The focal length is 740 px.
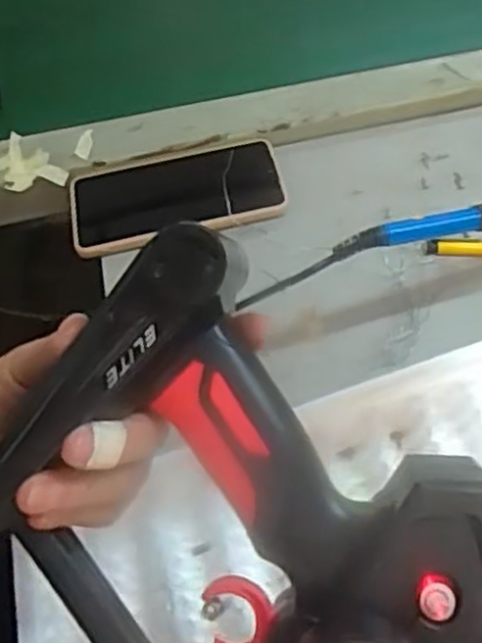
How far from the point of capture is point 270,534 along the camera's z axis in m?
0.293

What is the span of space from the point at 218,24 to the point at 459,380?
16.52 inches

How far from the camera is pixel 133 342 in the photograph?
0.869 feet

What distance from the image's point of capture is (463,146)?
59.0 centimetres

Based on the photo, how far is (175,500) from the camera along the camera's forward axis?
1.481ft

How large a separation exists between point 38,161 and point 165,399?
14.37 inches

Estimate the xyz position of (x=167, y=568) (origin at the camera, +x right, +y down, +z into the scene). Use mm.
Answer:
(-37, 129, 445)

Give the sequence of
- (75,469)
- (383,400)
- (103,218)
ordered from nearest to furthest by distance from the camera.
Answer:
(75,469), (383,400), (103,218)

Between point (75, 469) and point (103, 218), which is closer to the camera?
point (75, 469)

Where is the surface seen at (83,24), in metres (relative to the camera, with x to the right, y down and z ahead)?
(-0.151, -0.285, 0.682)

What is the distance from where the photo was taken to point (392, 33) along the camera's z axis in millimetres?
647

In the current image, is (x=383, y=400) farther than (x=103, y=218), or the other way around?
(x=103, y=218)

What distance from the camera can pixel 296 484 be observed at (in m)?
0.294

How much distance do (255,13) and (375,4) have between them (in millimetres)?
120

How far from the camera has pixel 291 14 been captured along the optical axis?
683 mm

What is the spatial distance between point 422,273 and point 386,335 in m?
0.058

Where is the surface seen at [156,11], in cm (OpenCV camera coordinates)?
(-8.4, -30.4, 68.9)

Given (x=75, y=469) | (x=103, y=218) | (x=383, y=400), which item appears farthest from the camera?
(x=103, y=218)

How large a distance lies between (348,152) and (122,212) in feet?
0.622

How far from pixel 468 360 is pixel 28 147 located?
37.8 centimetres

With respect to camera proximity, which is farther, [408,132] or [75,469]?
[408,132]

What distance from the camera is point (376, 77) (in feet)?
2.011

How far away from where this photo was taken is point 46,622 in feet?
1.388
